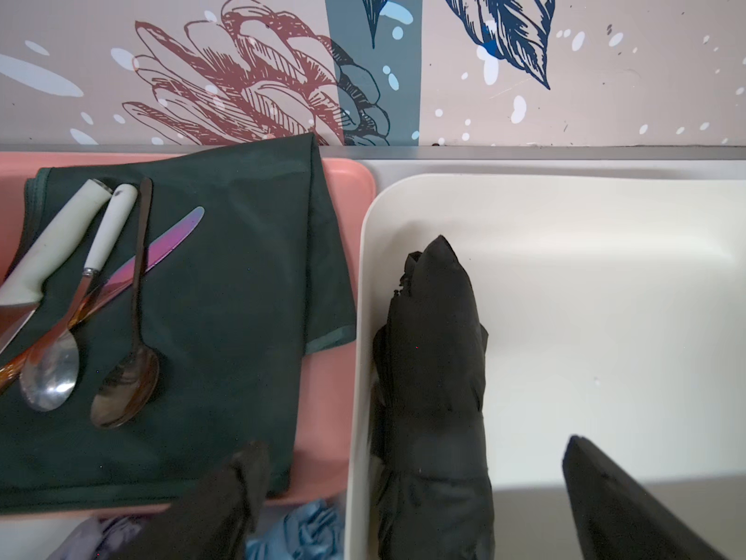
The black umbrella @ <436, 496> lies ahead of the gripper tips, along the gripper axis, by 0.032 metres.
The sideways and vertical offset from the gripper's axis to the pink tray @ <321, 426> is 0.068 metres left and 0.103 metres down.
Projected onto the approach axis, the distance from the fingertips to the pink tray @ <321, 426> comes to 0.090 metres.
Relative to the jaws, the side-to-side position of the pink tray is 0.068 metres left.
